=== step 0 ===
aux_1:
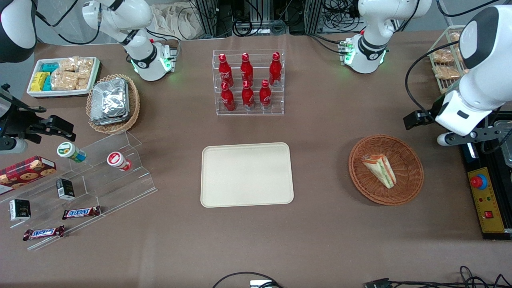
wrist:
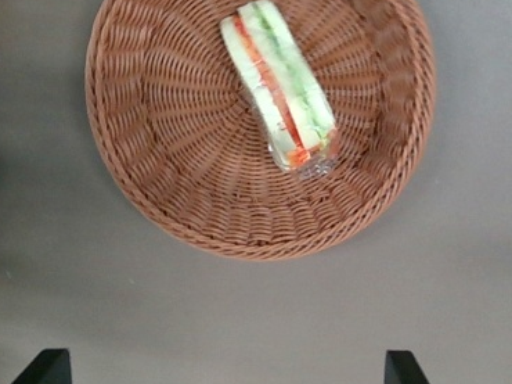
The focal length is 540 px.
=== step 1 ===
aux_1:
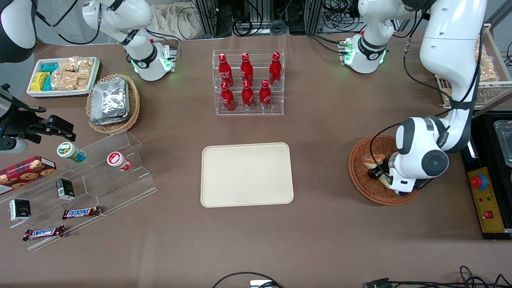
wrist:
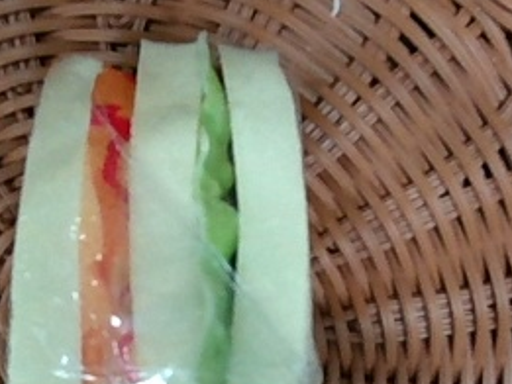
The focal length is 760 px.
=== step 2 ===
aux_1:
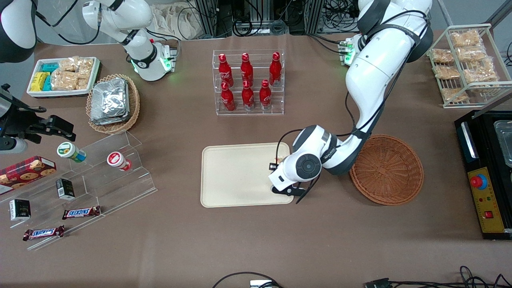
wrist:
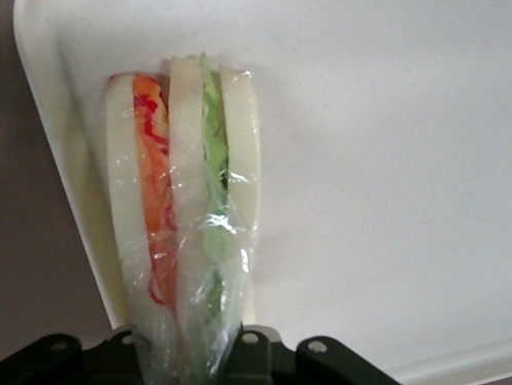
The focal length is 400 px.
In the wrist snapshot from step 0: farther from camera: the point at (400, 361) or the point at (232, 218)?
The point at (232, 218)

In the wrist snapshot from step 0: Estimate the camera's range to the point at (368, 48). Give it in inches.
About 18.5in

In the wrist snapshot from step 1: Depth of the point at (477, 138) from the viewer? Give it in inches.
About 6.3in

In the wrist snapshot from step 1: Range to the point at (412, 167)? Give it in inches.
About 6.5in

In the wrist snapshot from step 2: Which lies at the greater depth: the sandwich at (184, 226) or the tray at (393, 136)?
The tray

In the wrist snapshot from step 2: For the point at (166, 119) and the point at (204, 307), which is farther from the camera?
The point at (166, 119)

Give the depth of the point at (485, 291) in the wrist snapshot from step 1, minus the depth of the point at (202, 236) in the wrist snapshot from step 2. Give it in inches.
2.3in

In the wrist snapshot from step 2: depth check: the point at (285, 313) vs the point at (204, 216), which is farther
The point at (285, 313)

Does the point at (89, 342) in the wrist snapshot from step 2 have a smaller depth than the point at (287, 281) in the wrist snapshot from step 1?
No

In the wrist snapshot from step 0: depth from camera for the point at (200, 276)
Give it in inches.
About 22.2in

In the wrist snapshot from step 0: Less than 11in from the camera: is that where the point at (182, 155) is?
No

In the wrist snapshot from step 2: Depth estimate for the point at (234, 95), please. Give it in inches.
About 5.5in

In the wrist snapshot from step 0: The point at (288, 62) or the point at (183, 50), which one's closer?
The point at (288, 62)

